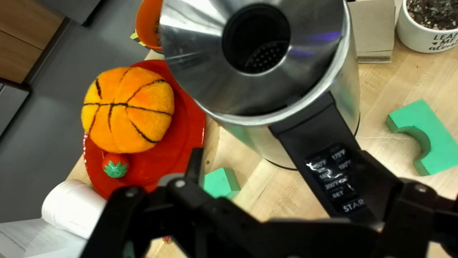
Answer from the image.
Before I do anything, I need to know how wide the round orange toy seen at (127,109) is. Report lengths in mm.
136 mm
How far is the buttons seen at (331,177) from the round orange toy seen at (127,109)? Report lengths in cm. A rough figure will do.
30 cm
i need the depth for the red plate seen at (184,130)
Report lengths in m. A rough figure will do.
0.43 m
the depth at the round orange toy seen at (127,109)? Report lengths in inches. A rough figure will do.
15 in
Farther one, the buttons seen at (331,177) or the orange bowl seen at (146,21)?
the orange bowl
